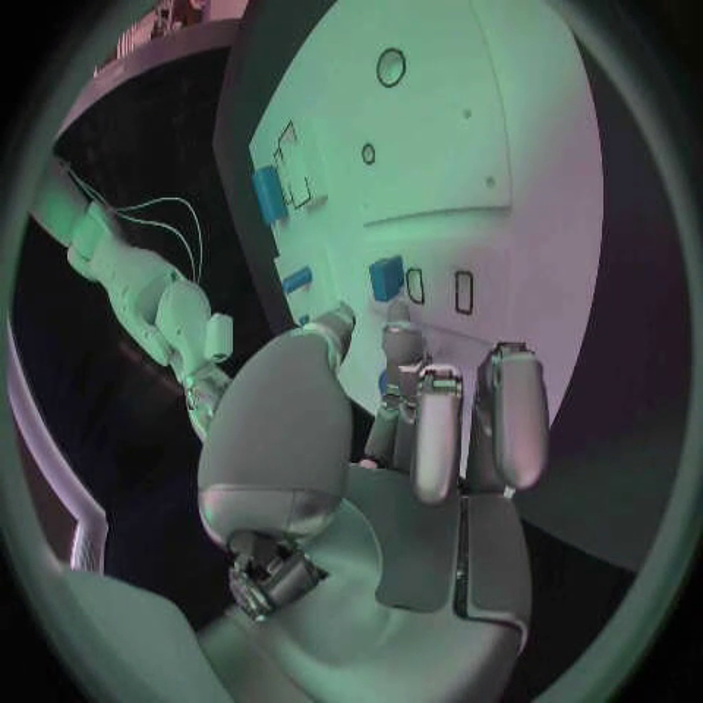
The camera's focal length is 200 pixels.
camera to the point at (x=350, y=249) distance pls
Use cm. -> Looks like 17.9cm.
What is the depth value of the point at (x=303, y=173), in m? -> It's roughly 0.151m from the lens.
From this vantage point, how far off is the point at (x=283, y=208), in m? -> Approximately 0.221m.
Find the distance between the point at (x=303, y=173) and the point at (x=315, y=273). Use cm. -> Somewhere around 10.2cm.
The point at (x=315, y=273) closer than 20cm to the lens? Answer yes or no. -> No
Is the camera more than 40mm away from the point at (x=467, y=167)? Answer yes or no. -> Yes
